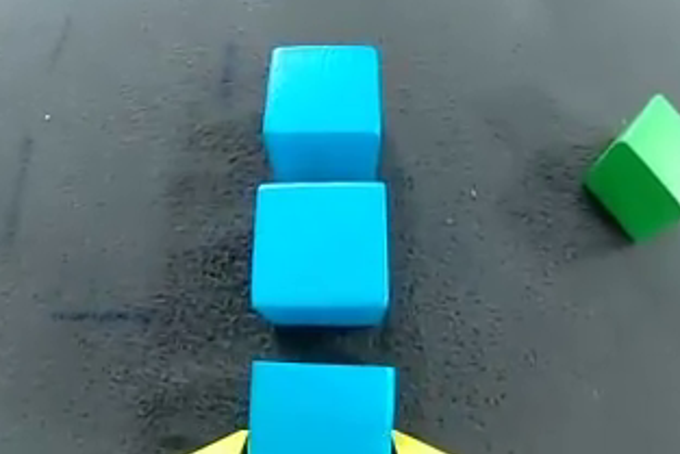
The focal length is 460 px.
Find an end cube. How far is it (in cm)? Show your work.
Location: (322, 433)
Endpoints: (247, 432), (393, 438)
Size in pixels = sqrt((393 - 247)^2 + (438 - 432)^2) = 146 px
True size ≈ 3.0 cm
Depth = focal length * true size / size in pixels = 460 * 3.0 / 146 = 9.5 cm
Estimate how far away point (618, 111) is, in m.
0.141
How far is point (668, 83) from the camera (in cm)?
14.4
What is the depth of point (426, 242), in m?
0.132
